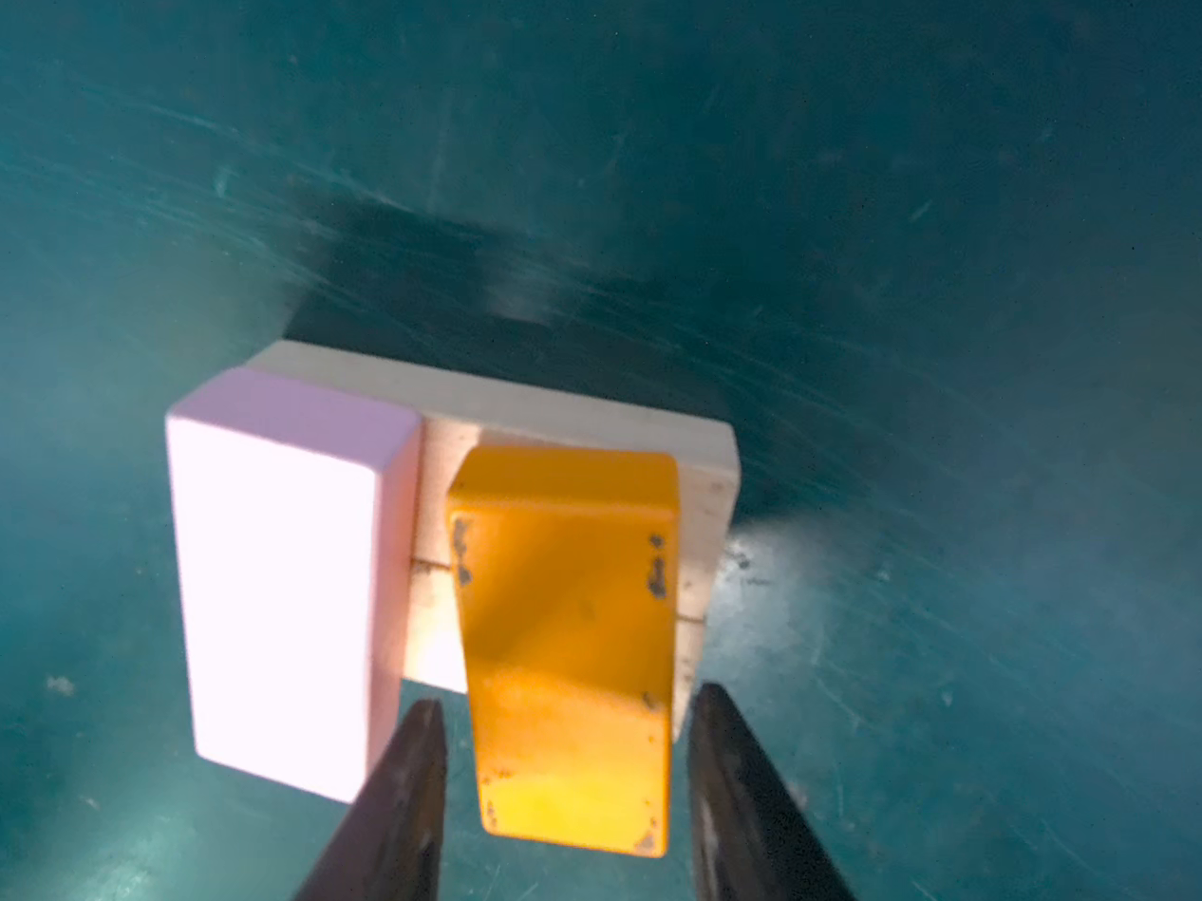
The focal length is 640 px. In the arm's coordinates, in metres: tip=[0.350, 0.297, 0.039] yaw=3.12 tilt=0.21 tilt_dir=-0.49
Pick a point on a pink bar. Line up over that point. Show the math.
Pink bar: pixel (292, 459)
Going straight down, the gripper lands at: (544, 728)
Error right in the image ≈ -0.029 m
Error up in the image ≈ 0.042 m
Image right, in the arm's axes = (cos(yaw), sin(yaw)) = (cos(3.12), sin(3.12)) = (-1.000, 0.022)
Image up, in the arm's axes = (-sin(yaw), cos(yaw)) = (-0.022, -1.000)
Move = error right × image right + error up × image up = -0.029 × (-1.000, 0.022) + 0.042 × (-0.022, -1.000) = (0.028, -0.043) m
Target = tip + move = (0.350, 0.297) + (0.028, -0.043) = (0.378, 0.254) m
Distance to move = √(0.028² + (-0.043)²) = 0.051 m
Lined up before the move (within 0.02 m)? 0.051 ≥ 0.02, so no
